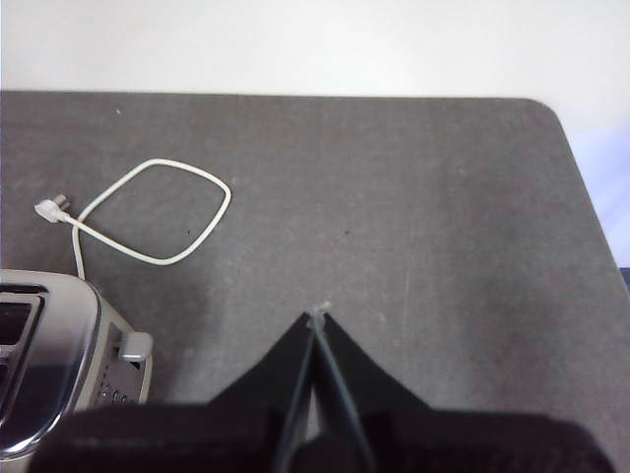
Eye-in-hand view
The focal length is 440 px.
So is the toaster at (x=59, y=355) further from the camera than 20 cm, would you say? yes
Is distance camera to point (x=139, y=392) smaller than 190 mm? no
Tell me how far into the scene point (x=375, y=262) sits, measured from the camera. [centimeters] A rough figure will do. 62
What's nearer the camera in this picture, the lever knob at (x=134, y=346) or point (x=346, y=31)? lever knob at (x=134, y=346)
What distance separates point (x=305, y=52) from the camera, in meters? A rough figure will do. 0.71
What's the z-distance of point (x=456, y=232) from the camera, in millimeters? 648
